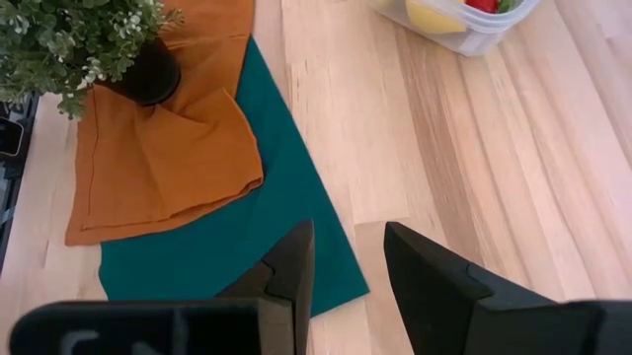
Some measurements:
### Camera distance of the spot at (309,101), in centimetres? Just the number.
31.6

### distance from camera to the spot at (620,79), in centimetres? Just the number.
25.6

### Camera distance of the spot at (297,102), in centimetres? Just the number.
31.9

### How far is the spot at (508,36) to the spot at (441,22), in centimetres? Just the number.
7.9

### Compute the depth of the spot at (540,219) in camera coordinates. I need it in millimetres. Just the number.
238

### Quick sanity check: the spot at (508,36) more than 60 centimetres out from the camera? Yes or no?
no

